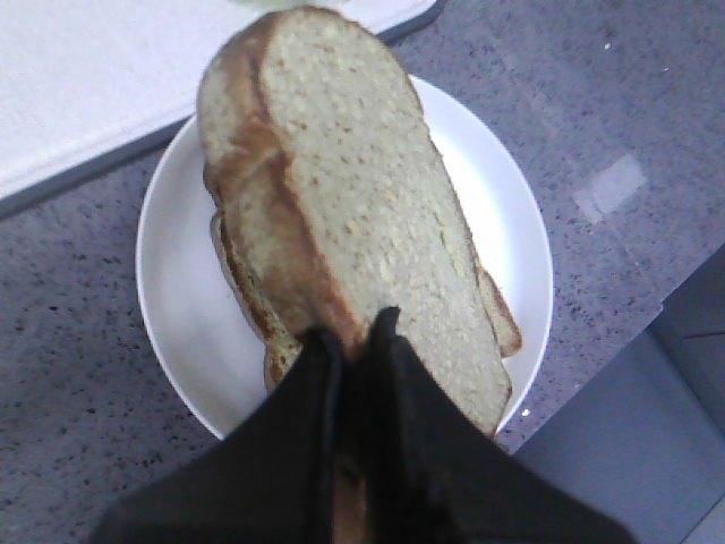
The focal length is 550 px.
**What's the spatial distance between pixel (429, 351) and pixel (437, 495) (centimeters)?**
8.3 centimeters

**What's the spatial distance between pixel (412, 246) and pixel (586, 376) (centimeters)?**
17.5 centimeters

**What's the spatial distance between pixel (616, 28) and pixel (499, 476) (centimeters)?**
35.0 centimeters

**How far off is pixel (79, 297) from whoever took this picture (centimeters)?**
21.4 centimeters

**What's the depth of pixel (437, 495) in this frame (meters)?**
0.064 meters

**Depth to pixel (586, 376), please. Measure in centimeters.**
28.0 centimeters

